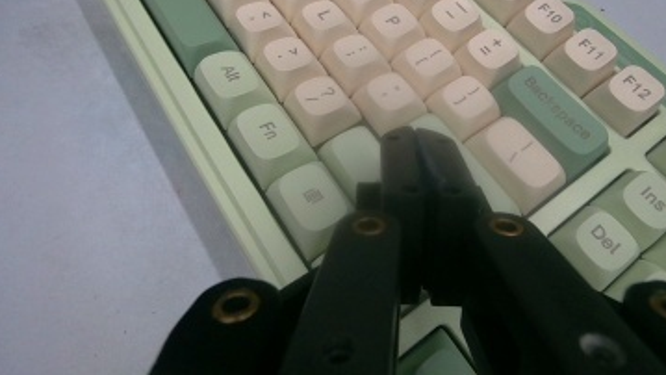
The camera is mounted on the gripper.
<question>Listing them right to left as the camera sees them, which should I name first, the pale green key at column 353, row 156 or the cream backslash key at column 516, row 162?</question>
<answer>the cream backslash key</answer>
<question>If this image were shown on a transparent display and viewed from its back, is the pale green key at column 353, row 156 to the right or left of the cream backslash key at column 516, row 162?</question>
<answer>right</answer>
